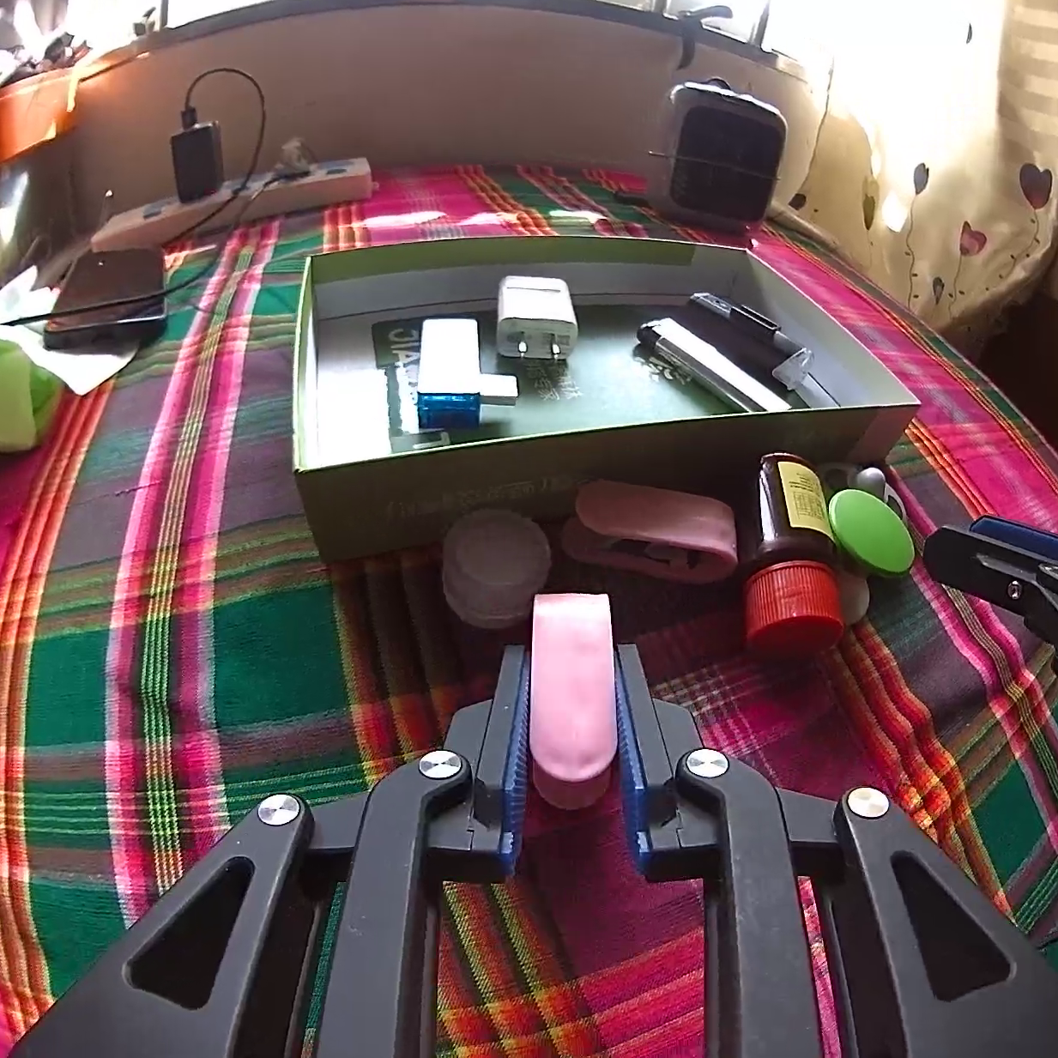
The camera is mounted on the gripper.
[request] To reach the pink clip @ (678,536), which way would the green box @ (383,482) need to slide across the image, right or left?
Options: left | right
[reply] right
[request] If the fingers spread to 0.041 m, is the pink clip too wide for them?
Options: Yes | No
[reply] No
